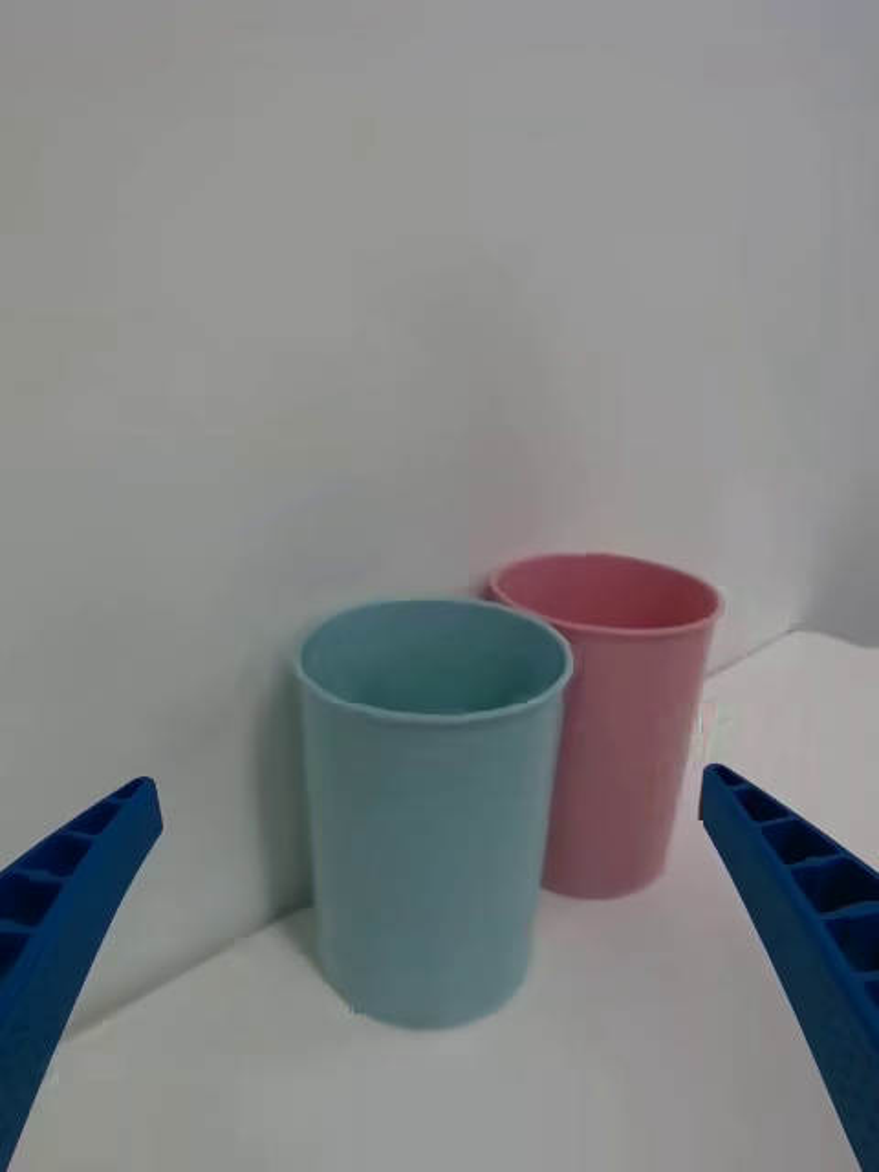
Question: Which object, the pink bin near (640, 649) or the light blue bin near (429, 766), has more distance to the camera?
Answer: The pink bin.

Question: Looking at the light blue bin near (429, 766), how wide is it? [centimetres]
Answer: About 13.8 centimetres.

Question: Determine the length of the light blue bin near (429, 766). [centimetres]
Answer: About 26.5 centimetres.

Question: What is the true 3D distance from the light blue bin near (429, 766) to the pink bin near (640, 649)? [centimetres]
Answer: About 17.3 centimetres.

